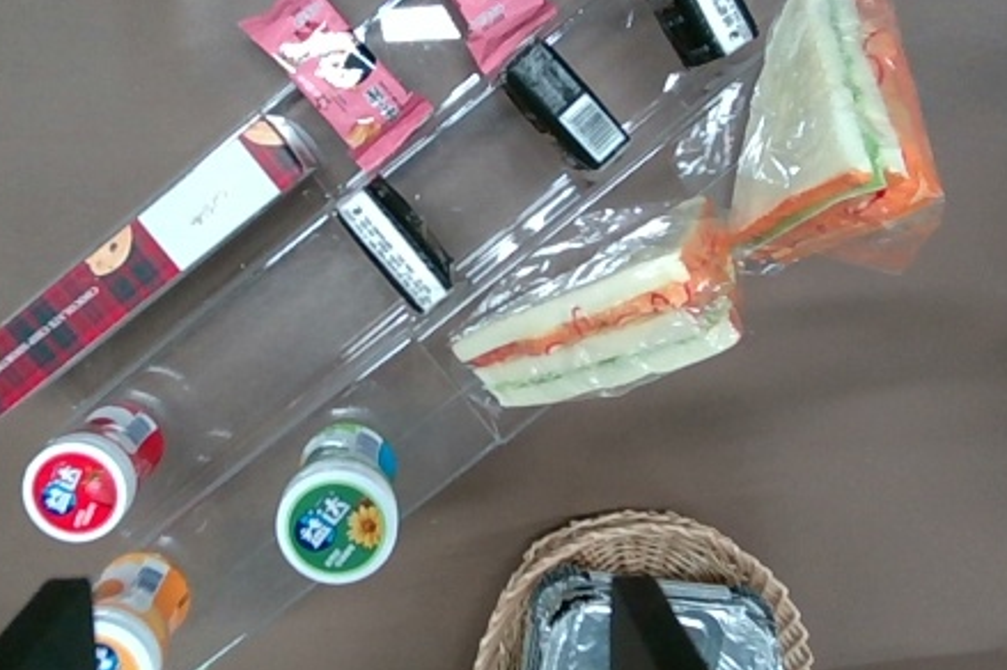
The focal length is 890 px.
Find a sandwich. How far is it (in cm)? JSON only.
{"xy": [643, 313], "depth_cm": 37.9}
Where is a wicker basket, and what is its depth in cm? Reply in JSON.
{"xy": [631, 542], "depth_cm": 59.8}
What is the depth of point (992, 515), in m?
0.637
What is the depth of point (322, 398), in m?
0.619
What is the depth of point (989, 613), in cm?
64.6
